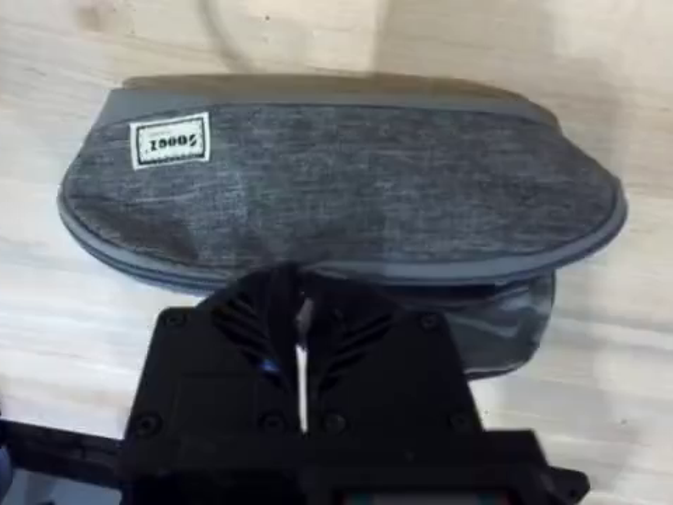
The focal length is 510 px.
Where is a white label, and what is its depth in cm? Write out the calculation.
Position in the image: (167, 143)
Edges: (168, 119), (173, 164)
Apparent size = √((173 - 168)² + (164 - 119)²) = 45 px
True size ≈ 2.0 cm
Depth = focal length · true size / apparent size = 510 · 2.0 / 45 = 22.7 cm
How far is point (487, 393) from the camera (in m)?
0.360
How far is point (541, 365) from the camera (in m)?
0.336
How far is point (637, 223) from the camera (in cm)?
26.4
